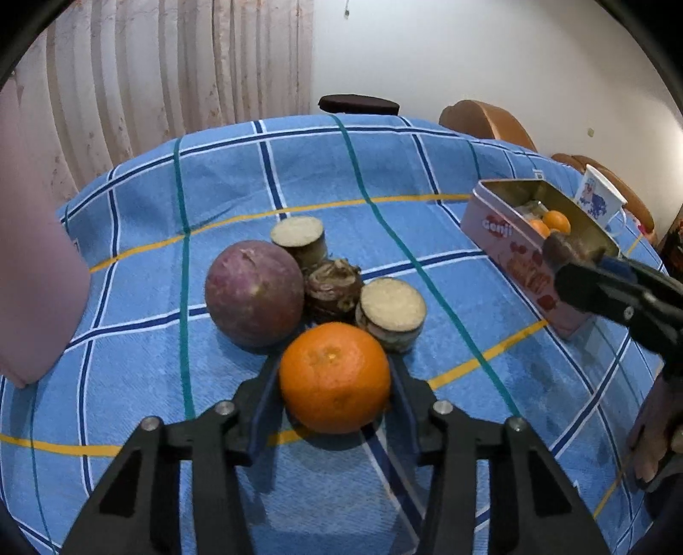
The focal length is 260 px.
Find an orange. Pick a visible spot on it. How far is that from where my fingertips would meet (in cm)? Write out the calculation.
Where the fingertips would meet: at (333, 360), depth ≈ 13.1 cm
Orange: at (335, 380), depth ≈ 8.8 cm
Ahead = object depth - fingertip depth = 8.8 - 13.1 = -4.3 cm
Right of the fingertips ≈ 0.1 cm
Down from the fingertips ≈ -0.4 cm
Distance = sqrt(ahead^2 + right^2 + down^2) = sqrt((-4.3)^2 + 0.1^2 + (-0.4)^2) = 4.3 cm
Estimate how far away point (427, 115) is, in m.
1.88
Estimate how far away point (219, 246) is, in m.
0.17
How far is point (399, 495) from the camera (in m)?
0.09
